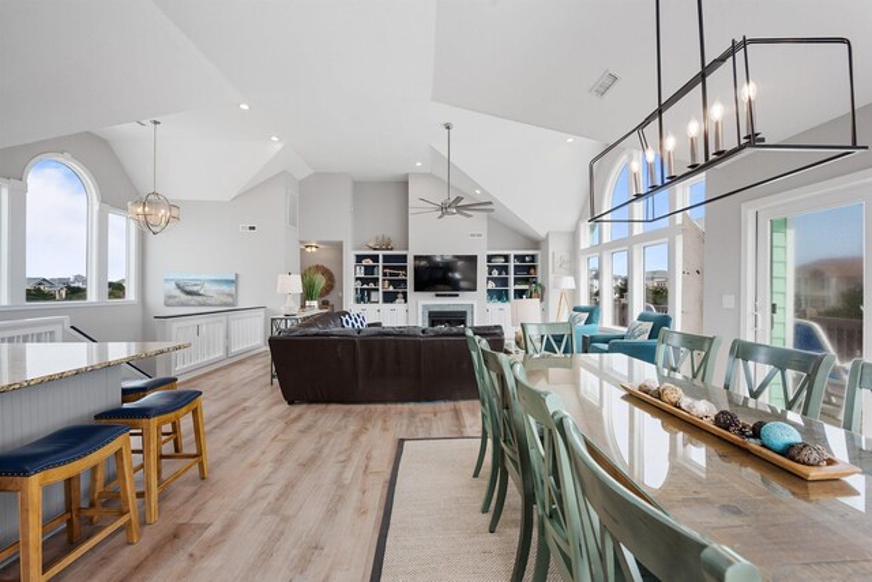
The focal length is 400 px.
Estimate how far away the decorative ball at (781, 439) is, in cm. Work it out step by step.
Edges: (759, 438), (802, 438)
True span ≈ 12.8 cm
Apparent span = 802 - 759 = 43 px
Depth = focal length · true span / apparent span = 400 · 12.8 / 43 = 119.1 cm
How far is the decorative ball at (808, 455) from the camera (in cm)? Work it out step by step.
Edges: (787, 450), (831, 459)
True span ≈ 12.2 cm
Apparent span = √((831 - 787)² + (459 - 450)²) = 45 px
Depth = focal length · true span / apparent span = 400 · 12.2 / 45 = 108.4 cm
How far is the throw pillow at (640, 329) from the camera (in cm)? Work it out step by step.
Edges: (627, 330), (651, 330)
True span ≈ 31.1 cm
Apparent span = 651 - 627 = 24 px
Depth = focal length · true span / apparent span = 400 · 31.1 / 24 = 518.3 cm
